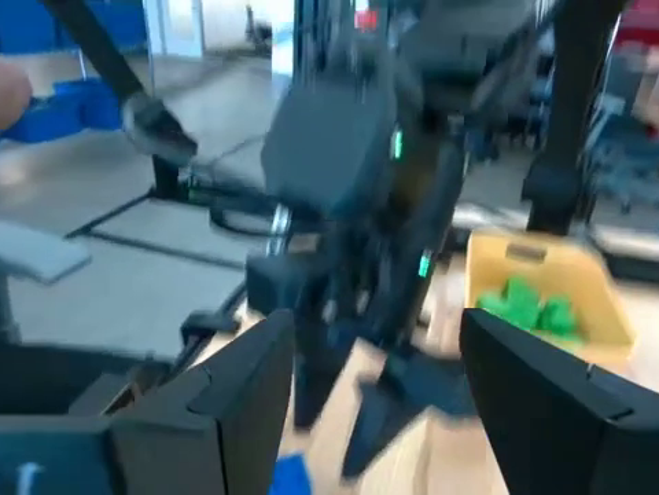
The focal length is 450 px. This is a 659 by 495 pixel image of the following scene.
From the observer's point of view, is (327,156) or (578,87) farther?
(578,87)

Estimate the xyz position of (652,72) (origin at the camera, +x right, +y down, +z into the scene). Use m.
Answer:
(1.718, -0.930, 2.328)

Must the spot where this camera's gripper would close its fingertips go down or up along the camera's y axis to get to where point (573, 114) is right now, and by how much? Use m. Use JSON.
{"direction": "up", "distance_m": 0.166}

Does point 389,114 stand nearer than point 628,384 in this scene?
No

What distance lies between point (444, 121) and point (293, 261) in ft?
0.34

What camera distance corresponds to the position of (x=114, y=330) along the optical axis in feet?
5.55

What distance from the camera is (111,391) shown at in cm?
32.9

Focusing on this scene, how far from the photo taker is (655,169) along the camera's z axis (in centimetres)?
314.9

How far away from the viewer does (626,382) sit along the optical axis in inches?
2.64

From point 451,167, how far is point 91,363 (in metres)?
0.42

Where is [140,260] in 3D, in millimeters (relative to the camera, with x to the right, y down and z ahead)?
(-907, 63, 2141)

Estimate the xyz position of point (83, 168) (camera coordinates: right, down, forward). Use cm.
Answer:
(-177.9, -57.0, 321.3)

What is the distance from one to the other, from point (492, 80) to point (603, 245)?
0.55m

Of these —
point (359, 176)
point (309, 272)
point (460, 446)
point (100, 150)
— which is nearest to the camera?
point (359, 176)

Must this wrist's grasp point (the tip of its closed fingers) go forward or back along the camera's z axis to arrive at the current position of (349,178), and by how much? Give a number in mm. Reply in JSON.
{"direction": "forward", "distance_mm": 66}

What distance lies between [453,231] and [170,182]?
0.47 m

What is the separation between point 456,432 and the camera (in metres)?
0.37

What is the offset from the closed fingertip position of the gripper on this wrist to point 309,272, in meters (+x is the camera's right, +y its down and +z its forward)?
(-0.021, -0.007, 0.105)

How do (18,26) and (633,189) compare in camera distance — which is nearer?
(18,26)

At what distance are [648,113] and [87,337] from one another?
285.4 cm

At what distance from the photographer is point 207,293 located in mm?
1928

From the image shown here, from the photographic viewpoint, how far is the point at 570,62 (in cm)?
44.4

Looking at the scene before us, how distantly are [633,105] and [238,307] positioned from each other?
9.521ft

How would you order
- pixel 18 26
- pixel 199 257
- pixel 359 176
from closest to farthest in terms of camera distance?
pixel 359 176
pixel 199 257
pixel 18 26

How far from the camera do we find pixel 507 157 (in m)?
3.88

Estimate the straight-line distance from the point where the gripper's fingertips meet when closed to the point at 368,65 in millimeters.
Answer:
122

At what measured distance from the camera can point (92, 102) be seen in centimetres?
332.5
